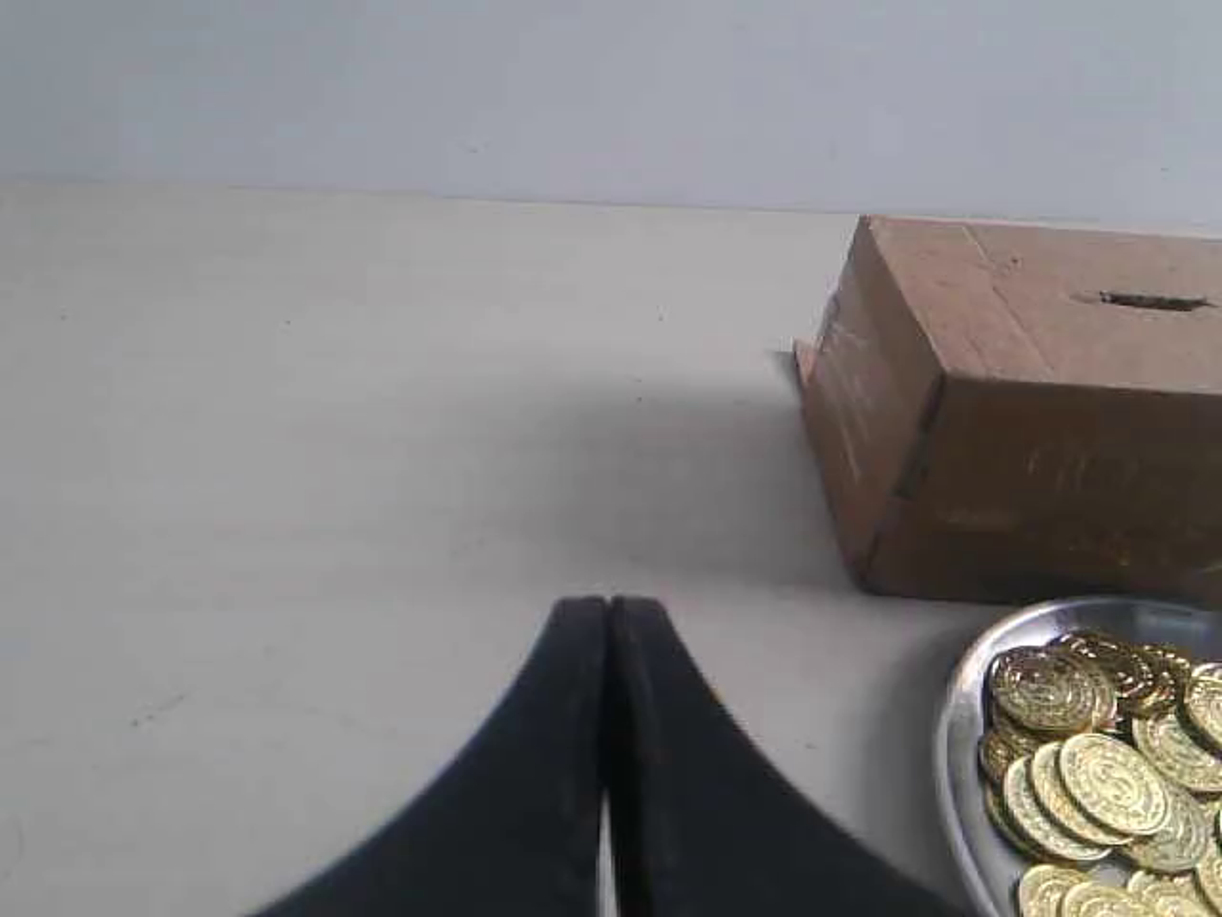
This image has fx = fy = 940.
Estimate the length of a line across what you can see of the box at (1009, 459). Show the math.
Actual size ≈ 16.2 cm
Edges: (1008, 600), (1012, 226)
Size in the image = sqrt((1012 - 1008)^2 + (600 - 226)^2) = 374 px
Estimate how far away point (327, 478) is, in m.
0.411
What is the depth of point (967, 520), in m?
0.347
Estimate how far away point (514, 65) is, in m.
0.622
